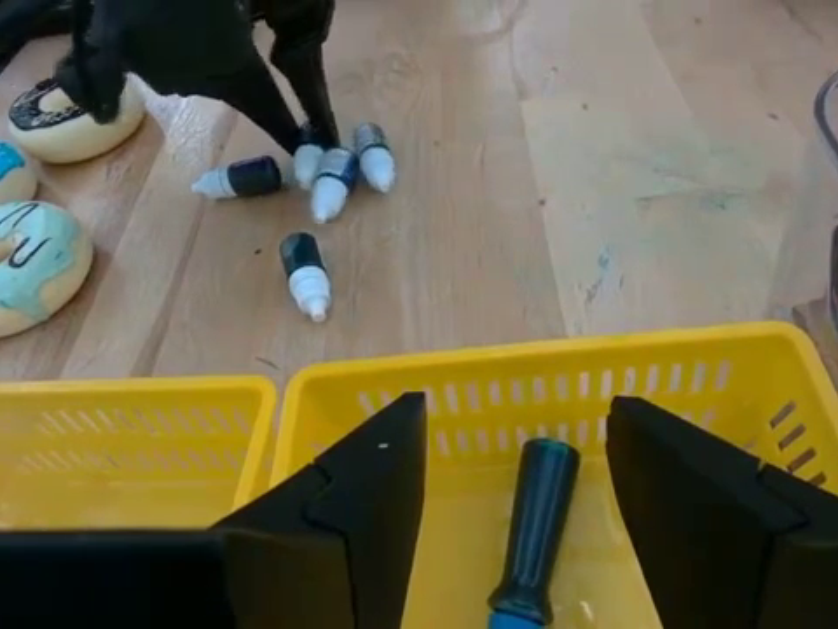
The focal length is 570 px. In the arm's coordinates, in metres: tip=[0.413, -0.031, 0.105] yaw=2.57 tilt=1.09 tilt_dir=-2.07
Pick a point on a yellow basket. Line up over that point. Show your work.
Yellow basket: pixel (95, 453)
Going straight down, the gripper lands at: (535, 561)
Error right in the image ≈ -0.156 m
Error up in the image ≈ 0.041 m
Image right, in the arm's axes = (cos(yaw), sin(yaw)) = (cos(2.57), sin(2.57)) = (-0.841, 0.541)
Image up, in the arm's axes = (-sin(yaw), cos(yaw)) = (-0.541, -0.841)
Move = error right × image right + error up × image up = -0.156 × (-0.841, 0.541) + 0.041 × (-0.541, -0.841) = (0.109, -0.119) m
New position = tip + move = (0.413, -0.031) + (0.109, -0.119) = (0.522, -0.150) m
Distance to move = √(0.109² + (-0.119)²) = 0.161 m
Lined up to begin with (within 0.02 m)? 0.161 ≥ 0.02, so no
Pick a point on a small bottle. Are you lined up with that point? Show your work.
Small bottle: pixel (301, 254)
Going straight down, the gripper lands at: (535, 561)
Error right in the image ≈ -0.096 m
Error up in the image ≈ 0.139 m
Image right, in the arm's axes = (cos(yaw), sin(yaw)) = (cos(2.57), sin(2.57)) = (-0.841, 0.541)
Image up, in the arm's axes = (-sin(yaw), cos(yaw)) = (-0.541, -0.841)
Move = error right × image right + error up × image up = -0.096 × (-0.841, 0.541) + 0.139 × (-0.541, -0.841) = (0.006, -0.169) m
New position = tip + move = (0.413, -0.031) + (0.006, -0.169) = (0.419, -0.200) m
Distance to move = √(0.006² + (-0.169)²) = 0.169 m
Lined up (within 0.02 m)? 0.169 ≥ 0.02, so no
